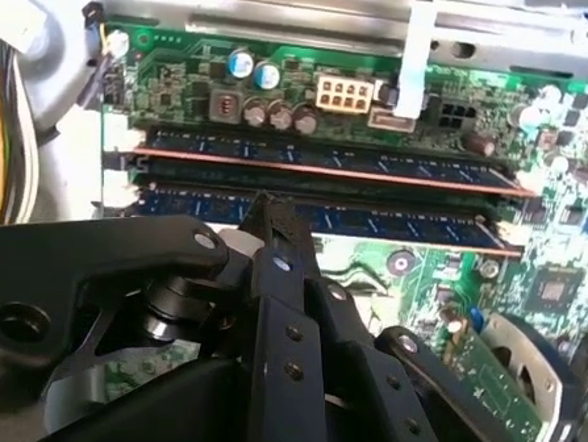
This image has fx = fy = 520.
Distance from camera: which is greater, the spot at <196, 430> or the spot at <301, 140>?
The spot at <301, 140>
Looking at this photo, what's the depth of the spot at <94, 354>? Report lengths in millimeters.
Roughly 91 mm
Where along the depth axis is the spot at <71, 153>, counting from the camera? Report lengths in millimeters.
Roughly 199 mm
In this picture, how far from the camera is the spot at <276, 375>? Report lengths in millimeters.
Roughly 77 mm
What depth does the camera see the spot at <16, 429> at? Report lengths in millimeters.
Roughly 61 mm
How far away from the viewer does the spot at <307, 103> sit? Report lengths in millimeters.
Roughly 188 mm
